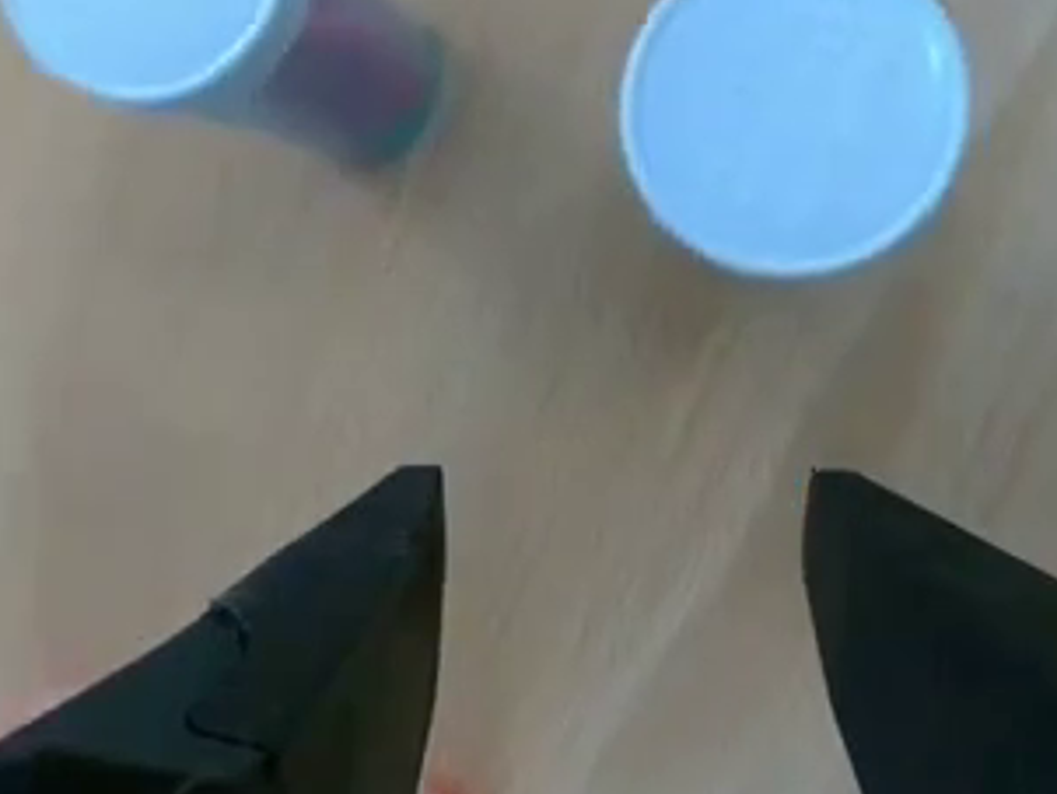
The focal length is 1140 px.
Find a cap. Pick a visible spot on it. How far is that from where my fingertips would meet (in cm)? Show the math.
Where the fingertips would meet: at (648, 525), depth ≈ 11.0 cm
Cap: at (796, 85), depth ≈ 8.8 cm
Ahead = object depth - fingertip depth = 8.8 - 11.0 = -2.2 cm
Right of the fingertips ≈ 0.9 cm
Down from the fingertips ≈ -3.8 cm
Straight-line distance = sqrt(ahead^2 + right^2 + down^2) = sqrt((-2.2)^2 + 0.9^2 + (-3.8)^2) = 4.5 cm
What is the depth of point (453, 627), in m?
0.154
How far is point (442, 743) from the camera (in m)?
0.155
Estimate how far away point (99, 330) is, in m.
0.160
